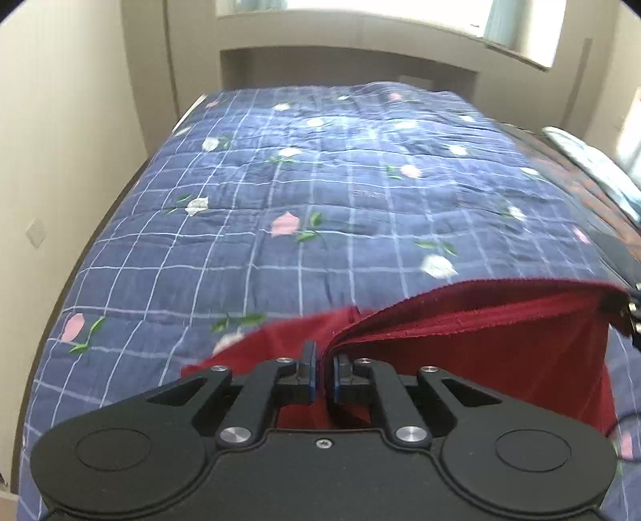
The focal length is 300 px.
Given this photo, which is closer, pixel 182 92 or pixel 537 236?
pixel 537 236

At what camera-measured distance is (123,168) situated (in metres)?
1.325

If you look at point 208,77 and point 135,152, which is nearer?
point 208,77

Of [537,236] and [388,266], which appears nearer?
[388,266]

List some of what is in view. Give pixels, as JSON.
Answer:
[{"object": "window ledge", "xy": [361, 40]}, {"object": "dark red garment", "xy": [501, 345]}]

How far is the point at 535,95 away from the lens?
1.209 meters

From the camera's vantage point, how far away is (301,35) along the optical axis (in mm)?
1100

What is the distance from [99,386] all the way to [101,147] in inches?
56.02

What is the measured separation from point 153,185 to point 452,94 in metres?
1.054

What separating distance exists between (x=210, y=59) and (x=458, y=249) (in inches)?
59.62

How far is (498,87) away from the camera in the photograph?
4.033 feet

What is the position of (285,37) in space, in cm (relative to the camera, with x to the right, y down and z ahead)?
(-19.3, -116.1, 110.7)

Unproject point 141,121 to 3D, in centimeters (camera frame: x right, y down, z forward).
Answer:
(-110.0, -92.8, 136.5)

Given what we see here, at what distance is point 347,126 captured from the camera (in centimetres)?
71.4

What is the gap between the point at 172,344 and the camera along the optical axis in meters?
0.307

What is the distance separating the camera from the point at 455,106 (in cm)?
85.3

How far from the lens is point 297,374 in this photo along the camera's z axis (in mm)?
106

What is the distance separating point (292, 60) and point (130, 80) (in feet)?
3.221
